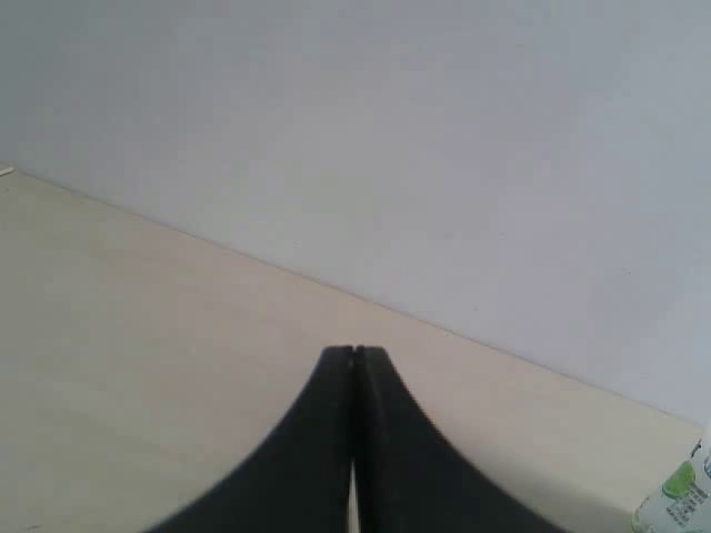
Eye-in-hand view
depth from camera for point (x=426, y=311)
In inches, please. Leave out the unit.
26.6
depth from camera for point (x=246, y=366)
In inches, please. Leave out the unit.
19.4
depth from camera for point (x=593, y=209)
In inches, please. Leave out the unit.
23.7
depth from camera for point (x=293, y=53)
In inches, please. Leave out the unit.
22.1
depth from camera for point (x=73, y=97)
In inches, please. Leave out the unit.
23.7
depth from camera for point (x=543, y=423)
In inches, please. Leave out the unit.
22.9
